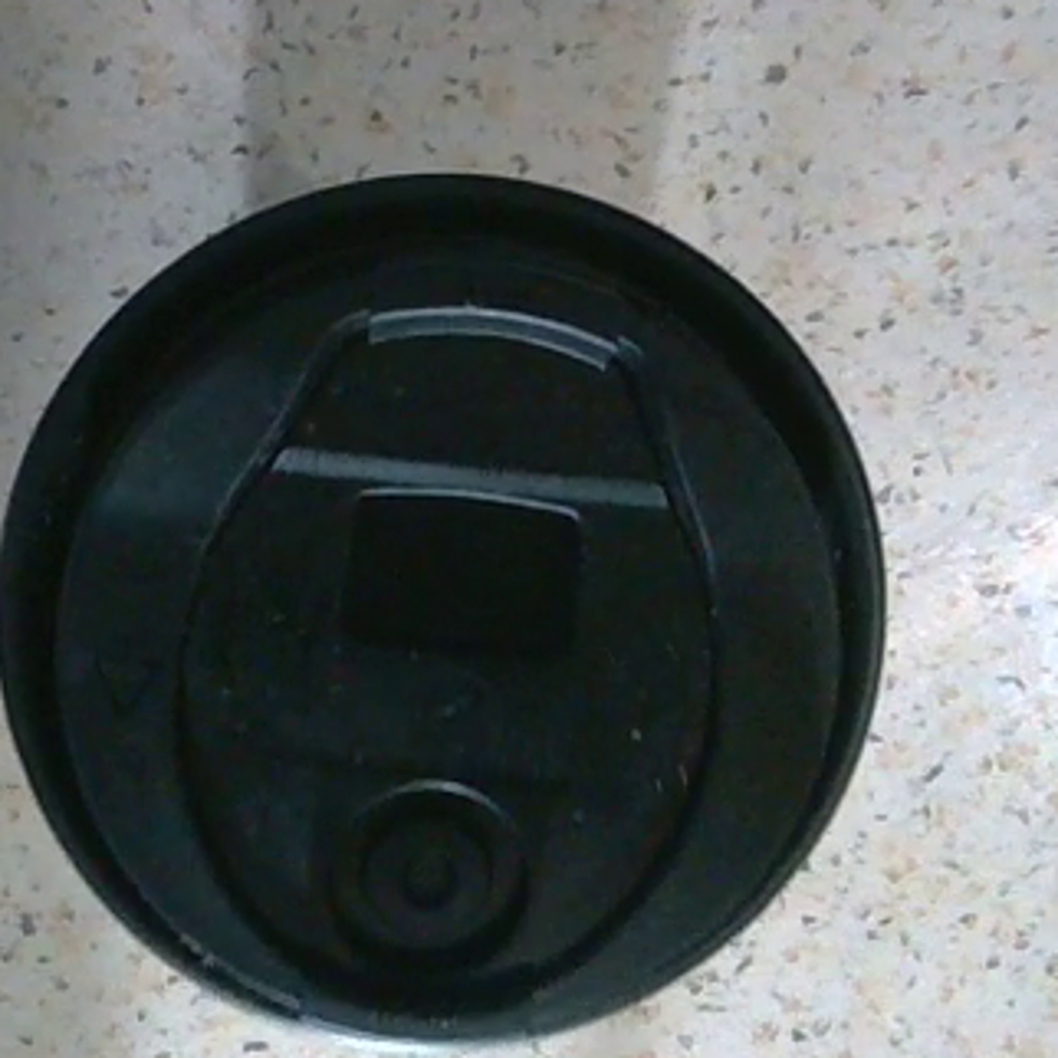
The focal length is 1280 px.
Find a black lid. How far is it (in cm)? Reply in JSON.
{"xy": [441, 570], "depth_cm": 11.0}
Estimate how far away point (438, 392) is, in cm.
10.9
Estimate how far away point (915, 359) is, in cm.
22.0
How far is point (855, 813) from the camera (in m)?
0.224
